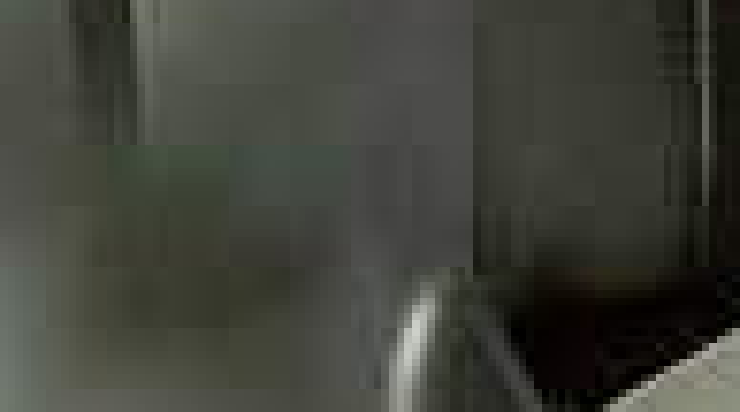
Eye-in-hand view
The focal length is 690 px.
### Give the depth of the spot at (x=362, y=362) relative to the camera. Give it in m. Just the number.
0.250

### Guess how far the spot at (x=560, y=133) is from the lens. Give it in m. Just the number.
0.328

### Give the range difference of the spot at (x=606, y=3) relative to the spot at (x=308, y=26). Give it in m. Just the number.
0.115

### What distance separates the spot at (x=354, y=118) from the camera, in m? Just the number.
0.238

